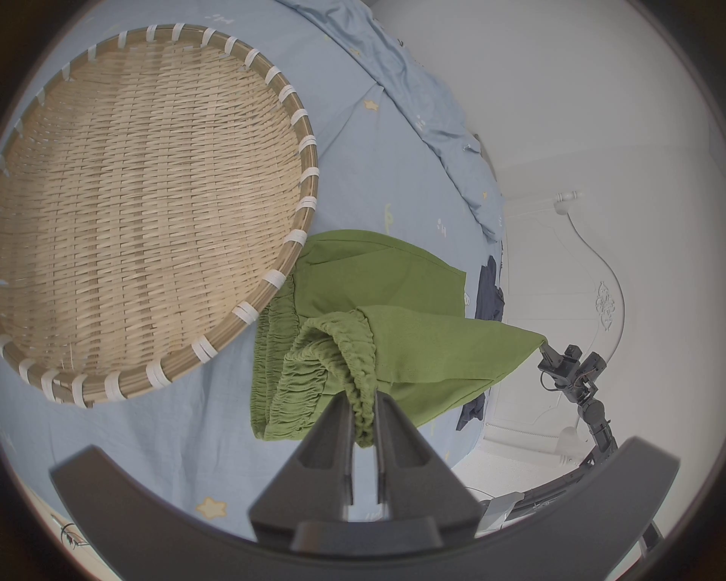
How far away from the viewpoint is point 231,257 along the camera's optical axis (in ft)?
0.430

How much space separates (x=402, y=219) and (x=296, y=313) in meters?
0.248

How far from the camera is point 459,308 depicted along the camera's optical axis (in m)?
0.468

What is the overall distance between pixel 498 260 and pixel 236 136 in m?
1.128

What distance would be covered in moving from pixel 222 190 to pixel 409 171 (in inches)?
13.69

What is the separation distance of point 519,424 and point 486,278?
70.5 cm

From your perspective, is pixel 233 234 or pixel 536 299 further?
pixel 536 299

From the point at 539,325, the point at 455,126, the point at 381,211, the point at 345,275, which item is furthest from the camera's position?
the point at 539,325

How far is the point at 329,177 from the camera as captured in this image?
22.4cm

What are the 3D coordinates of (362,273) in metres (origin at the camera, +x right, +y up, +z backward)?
(-0.001, 0.022, -0.241)

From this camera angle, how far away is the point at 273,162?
0.135 meters

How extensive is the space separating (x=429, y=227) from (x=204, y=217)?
1.268 feet

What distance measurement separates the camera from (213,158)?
0.410 feet

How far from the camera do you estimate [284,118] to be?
0.400 feet

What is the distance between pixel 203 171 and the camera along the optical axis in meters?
0.123

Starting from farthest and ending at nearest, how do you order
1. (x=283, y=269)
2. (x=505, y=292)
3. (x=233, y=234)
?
(x=505, y=292), (x=233, y=234), (x=283, y=269)

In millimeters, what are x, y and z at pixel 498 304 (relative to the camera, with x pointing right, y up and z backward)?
(560, -56, -708)

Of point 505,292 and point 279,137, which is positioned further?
point 505,292

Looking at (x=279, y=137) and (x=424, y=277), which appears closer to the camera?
(x=279, y=137)

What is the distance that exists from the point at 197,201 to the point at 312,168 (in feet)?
0.329

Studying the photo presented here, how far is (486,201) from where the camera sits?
2.019 feet

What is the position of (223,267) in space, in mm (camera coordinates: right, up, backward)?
(-103, 17, -127)

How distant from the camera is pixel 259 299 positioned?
0.325 ft
